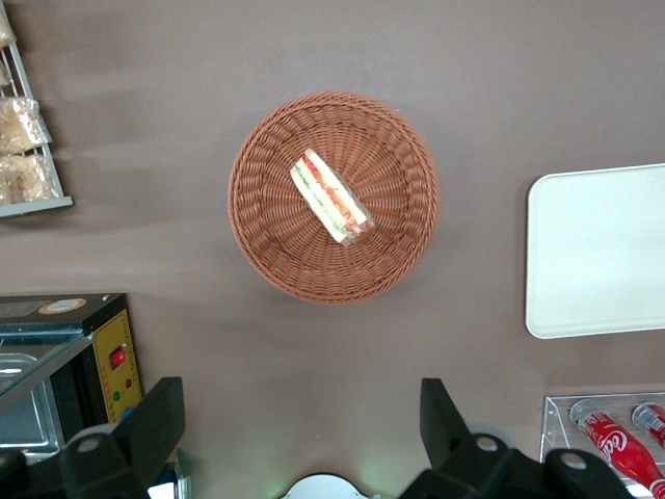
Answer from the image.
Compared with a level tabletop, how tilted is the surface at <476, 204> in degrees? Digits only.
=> 0
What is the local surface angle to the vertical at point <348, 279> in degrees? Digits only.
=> 48
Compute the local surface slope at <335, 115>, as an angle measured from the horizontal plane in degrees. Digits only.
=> 62
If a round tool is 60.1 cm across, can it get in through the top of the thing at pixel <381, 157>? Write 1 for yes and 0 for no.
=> 0
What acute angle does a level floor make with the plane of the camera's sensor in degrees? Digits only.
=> 13
